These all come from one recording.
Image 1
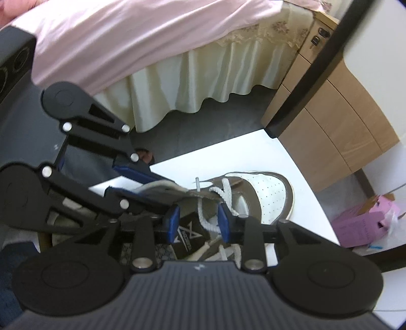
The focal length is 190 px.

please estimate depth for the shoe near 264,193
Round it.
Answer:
19 cm
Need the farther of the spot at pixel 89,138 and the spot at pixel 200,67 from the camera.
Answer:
the spot at pixel 200,67
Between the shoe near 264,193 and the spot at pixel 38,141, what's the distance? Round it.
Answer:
21 cm
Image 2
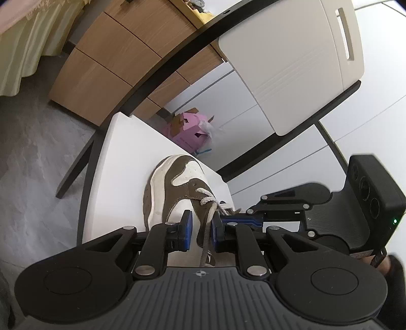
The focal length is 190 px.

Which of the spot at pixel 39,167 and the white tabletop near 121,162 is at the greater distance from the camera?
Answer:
the spot at pixel 39,167
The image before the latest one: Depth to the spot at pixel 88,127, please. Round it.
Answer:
14 cm
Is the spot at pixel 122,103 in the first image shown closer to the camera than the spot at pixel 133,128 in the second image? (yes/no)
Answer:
no
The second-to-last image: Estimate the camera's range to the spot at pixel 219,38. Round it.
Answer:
41 cm
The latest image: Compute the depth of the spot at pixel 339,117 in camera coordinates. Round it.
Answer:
56 cm
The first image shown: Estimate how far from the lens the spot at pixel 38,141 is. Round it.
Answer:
10 cm
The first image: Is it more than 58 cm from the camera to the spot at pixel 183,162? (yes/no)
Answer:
no
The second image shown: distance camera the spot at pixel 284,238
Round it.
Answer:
8 cm
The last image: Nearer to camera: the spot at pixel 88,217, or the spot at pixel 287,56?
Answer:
the spot at pixel 88,217
